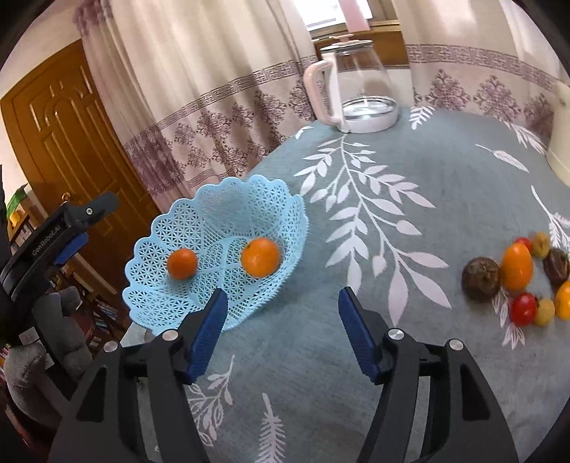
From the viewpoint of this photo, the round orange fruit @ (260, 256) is 8 in away.
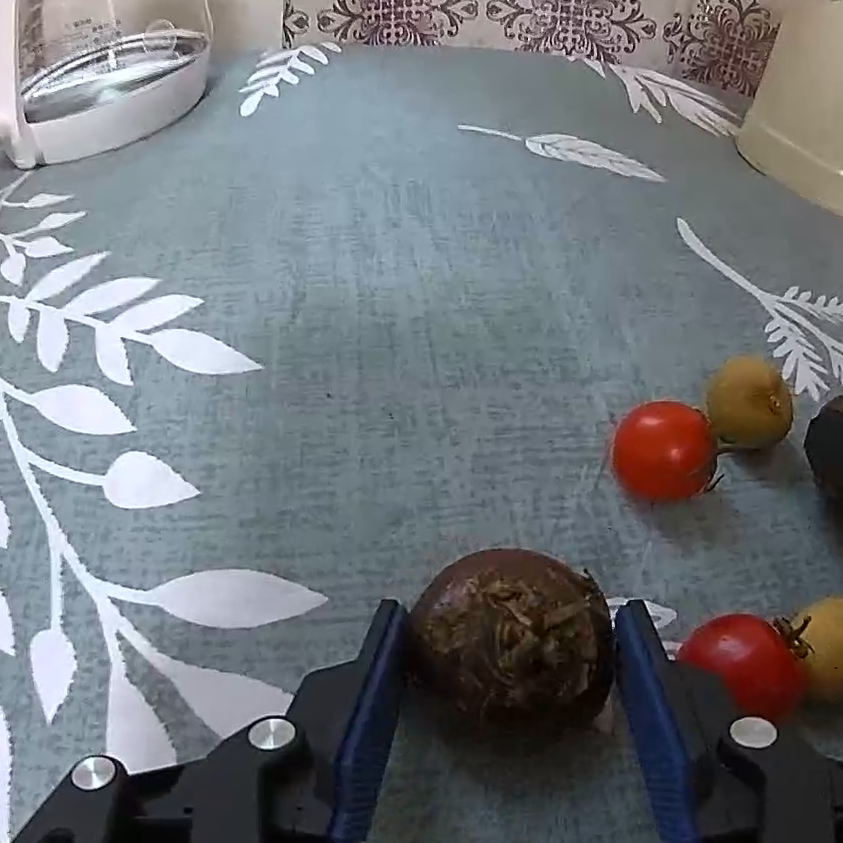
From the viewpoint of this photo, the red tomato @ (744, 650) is 4 in away.
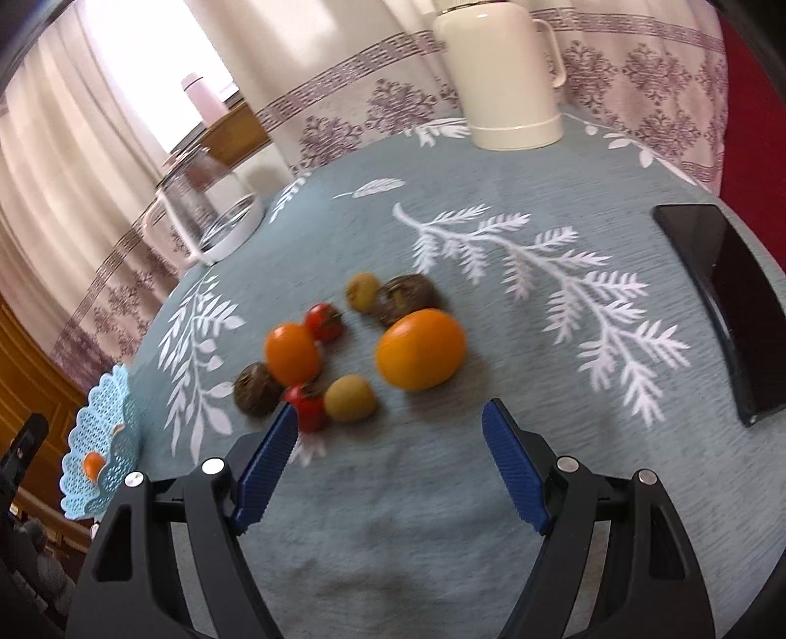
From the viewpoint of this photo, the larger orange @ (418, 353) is 5 in away.
